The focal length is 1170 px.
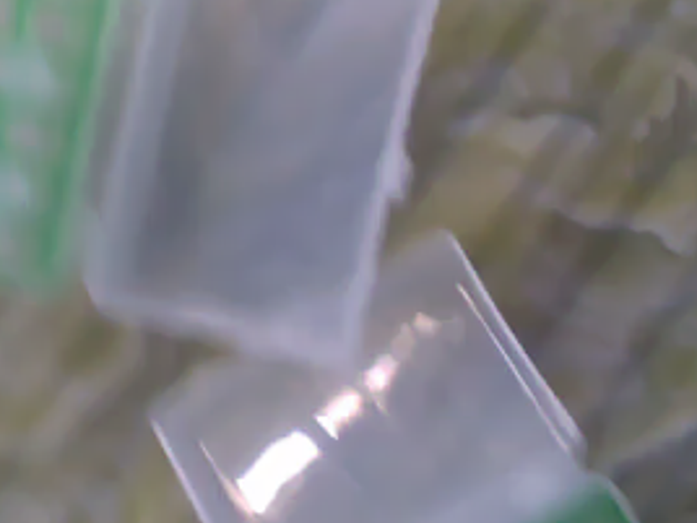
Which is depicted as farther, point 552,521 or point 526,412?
point 526,412

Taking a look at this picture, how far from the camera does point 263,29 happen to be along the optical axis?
19.58 inches

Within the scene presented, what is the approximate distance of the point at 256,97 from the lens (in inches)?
19.63

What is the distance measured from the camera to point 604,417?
1.663ft

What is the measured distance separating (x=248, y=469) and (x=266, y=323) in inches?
2.51

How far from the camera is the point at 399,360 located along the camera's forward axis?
0.504 metres

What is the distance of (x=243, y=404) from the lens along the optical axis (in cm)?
50.4

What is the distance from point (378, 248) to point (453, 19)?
0.101m

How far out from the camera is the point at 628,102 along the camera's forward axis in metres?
0.501

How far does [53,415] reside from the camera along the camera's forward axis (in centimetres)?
50.3

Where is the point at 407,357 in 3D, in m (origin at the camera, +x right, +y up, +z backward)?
(0.025, -0.041, -0.504)

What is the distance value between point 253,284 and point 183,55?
0.332ft

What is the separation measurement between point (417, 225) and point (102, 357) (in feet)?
0.481

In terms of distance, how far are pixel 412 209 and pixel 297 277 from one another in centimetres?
5.7

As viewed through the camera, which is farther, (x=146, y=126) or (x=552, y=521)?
(x=146, y=126)

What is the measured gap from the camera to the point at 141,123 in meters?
0.498

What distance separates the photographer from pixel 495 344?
0.505 m

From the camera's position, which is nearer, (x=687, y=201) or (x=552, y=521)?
(x=552, y=521)

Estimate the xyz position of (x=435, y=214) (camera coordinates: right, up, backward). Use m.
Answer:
(0.037, 0.020, -0.502)

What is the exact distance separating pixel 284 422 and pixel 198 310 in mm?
61

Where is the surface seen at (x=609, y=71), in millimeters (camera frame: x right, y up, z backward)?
(110, 80, -501)
